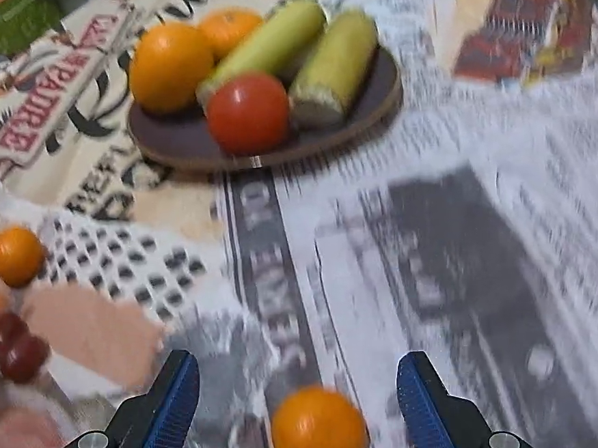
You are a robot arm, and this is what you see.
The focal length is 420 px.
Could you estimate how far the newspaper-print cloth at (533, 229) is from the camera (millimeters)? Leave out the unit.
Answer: 191
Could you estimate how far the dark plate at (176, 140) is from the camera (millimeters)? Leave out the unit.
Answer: 265
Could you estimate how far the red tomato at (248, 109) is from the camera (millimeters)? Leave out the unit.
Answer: 218
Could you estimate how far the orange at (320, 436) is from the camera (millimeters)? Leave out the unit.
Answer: 133
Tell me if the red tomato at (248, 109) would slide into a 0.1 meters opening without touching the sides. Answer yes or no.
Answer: yes
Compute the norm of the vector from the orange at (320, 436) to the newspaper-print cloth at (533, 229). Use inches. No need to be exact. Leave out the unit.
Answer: 6
